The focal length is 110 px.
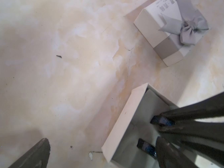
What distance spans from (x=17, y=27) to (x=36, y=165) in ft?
0.42

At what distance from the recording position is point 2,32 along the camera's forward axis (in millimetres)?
106

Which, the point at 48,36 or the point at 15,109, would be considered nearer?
the point at 15,109

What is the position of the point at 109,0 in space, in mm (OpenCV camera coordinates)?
(-4, -108, 154)

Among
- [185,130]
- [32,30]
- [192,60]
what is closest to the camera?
[185,130]

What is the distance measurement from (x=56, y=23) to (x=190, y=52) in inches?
7.68

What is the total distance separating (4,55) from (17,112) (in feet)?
0.18

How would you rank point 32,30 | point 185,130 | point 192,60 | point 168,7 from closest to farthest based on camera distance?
point 185,130
point 32,30
point 168,7
point 192,60

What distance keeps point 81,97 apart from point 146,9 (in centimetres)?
12.3

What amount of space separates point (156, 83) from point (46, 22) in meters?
0.15

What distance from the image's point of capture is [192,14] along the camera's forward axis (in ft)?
0.51

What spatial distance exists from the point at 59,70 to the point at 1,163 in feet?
0.30

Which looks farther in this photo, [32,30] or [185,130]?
[32,30]

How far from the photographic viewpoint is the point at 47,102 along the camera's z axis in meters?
0.11

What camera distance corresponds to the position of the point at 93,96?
0.12 meters

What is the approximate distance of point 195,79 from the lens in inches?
6.86

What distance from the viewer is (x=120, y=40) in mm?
148

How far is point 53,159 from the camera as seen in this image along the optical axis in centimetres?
10.2

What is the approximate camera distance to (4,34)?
0.348 feet

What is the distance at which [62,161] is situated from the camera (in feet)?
0.34

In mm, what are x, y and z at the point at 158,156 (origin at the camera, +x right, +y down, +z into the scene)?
(38, 57, 98)

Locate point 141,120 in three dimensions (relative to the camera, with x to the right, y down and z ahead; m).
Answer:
(0.027, 0.032, 0.111)

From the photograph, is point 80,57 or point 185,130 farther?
point 80,57
